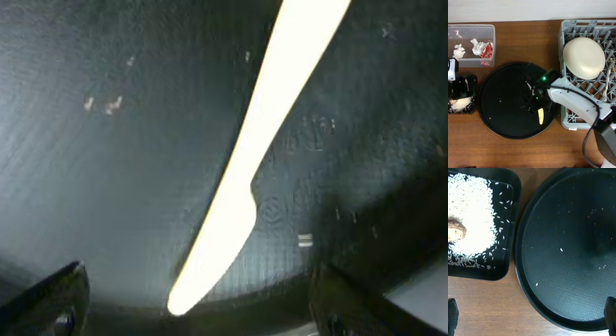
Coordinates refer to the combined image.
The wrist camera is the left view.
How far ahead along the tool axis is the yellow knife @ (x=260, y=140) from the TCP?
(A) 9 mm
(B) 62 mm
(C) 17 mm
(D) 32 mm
(B)
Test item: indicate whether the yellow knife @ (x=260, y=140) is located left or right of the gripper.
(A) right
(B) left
(A)
